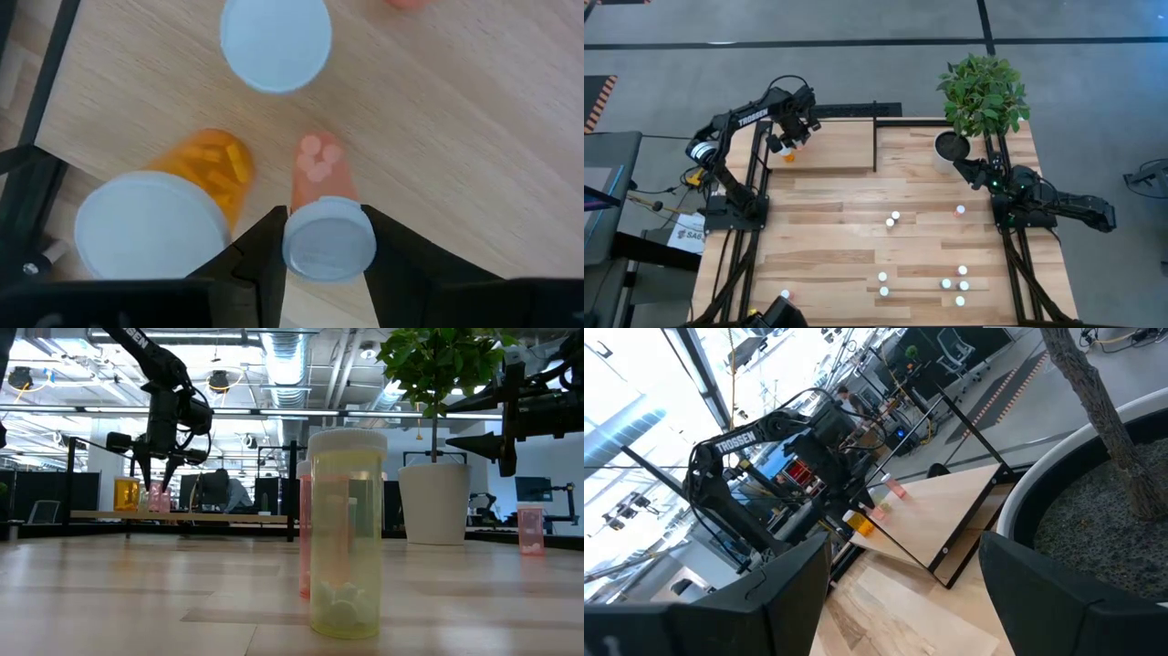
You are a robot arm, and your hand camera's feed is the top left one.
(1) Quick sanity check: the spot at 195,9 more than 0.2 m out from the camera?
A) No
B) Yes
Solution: A) No
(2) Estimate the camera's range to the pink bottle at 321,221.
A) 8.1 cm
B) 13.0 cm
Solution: A) 8.1 cm
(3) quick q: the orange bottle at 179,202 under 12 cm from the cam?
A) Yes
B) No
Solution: A) Yes
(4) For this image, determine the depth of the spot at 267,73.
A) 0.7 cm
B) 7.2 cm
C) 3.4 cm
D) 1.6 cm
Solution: B) 7.2 cm
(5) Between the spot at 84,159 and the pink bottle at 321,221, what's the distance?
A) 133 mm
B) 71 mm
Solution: A) 133 mm
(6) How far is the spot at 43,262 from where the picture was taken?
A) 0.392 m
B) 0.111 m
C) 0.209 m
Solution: C) 0.209 m
